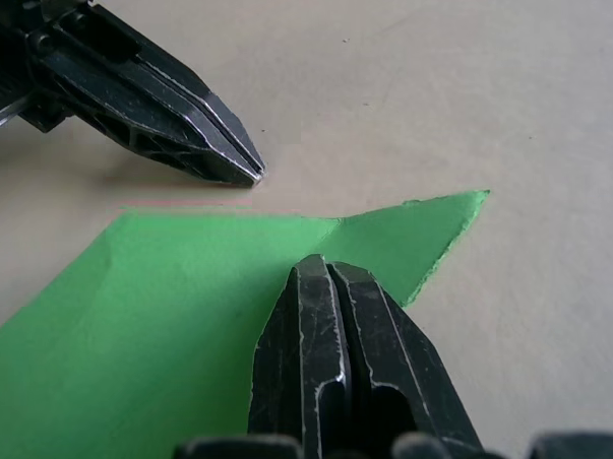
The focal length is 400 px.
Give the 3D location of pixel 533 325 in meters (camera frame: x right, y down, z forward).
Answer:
(0.053, 0.023, 0.094)

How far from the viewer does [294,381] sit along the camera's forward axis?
0.059 meters

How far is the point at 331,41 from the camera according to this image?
0.173 metres

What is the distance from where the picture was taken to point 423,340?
6.8 centimetres

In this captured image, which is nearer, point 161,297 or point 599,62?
point 161,297

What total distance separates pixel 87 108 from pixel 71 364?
0.074 m

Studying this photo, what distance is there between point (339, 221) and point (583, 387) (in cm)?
7.0

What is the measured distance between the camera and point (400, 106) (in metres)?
0.142

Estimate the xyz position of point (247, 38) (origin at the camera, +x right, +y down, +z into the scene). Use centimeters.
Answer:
(-2.8, -9.2, 18.9)

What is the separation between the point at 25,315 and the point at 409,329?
11.1 centimetres

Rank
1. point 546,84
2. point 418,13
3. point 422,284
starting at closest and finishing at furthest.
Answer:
point 422,284 < point 546,84 < point 418,13

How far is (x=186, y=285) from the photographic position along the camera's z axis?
111 millimetres

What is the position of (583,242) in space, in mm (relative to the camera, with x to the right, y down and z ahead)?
(71, 3, 103)

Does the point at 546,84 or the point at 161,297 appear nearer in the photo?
the point at 161,297

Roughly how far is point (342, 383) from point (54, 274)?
108 mm

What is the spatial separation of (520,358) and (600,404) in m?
0.016

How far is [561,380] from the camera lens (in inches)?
3.41

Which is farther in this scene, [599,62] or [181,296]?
[599,62]

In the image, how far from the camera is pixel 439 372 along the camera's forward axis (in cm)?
6.3

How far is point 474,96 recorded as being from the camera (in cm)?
13.8

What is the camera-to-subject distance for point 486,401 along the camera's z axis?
0.087 m

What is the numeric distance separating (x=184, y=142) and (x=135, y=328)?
5.4cm

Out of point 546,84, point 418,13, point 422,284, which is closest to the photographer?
point 422,284
